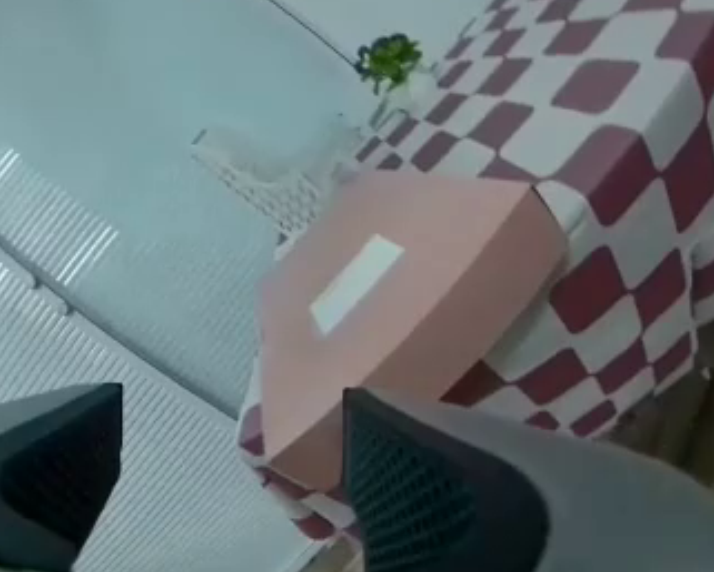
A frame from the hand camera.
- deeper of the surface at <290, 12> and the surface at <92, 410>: the surface at <290, 12>
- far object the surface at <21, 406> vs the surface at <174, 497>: the surface at <174, 497>
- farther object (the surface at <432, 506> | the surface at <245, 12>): the surface at <245, 12>
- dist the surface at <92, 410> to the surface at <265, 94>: 99.0 cm
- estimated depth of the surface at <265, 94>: 84.3 cm
